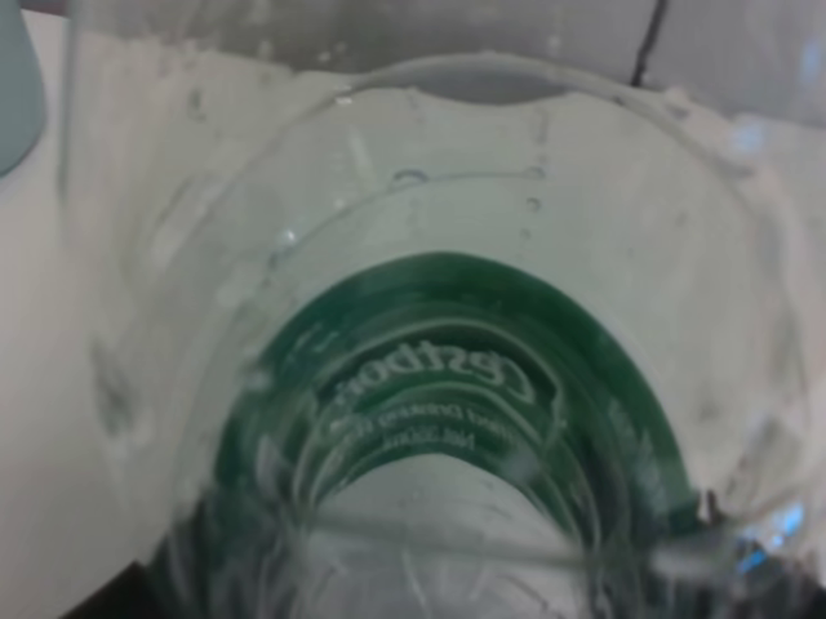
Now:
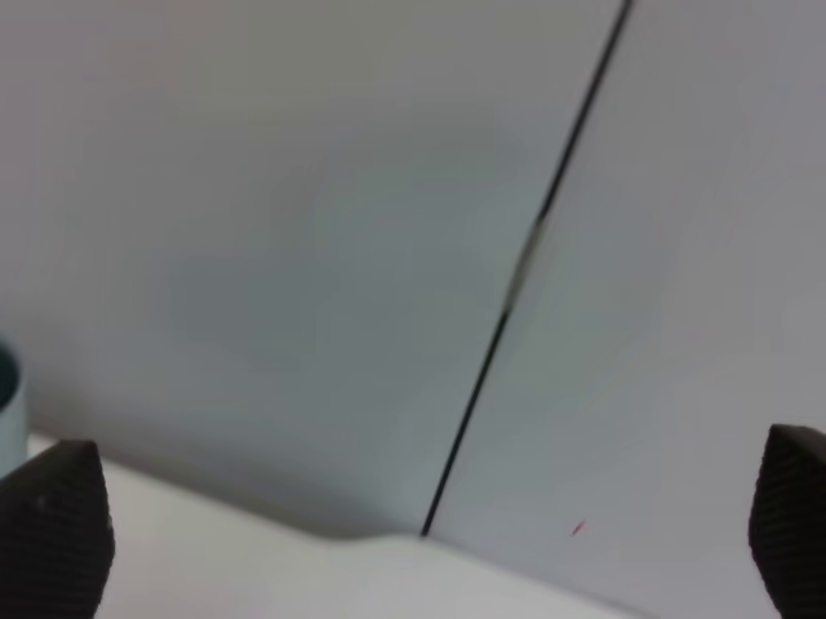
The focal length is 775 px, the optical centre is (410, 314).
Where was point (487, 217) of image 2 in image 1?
out of view
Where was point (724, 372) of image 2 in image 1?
out of view
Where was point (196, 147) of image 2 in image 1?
out of view
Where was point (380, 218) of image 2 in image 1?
out of view
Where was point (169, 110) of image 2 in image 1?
out of view
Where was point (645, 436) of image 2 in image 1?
out of view
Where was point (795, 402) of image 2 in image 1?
out of view
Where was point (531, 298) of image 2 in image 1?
out of view
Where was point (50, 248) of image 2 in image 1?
out of view
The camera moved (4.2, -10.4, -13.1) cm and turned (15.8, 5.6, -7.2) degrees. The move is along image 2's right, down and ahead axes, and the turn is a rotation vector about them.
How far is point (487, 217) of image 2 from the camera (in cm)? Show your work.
In image 1: out of view, so can't triangulate
Depth by eye ≈ 33.5 cm
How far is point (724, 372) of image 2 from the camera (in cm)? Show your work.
In image 1: out of view, so can't triangulate
Depth by eye ≈ 33.5 cm
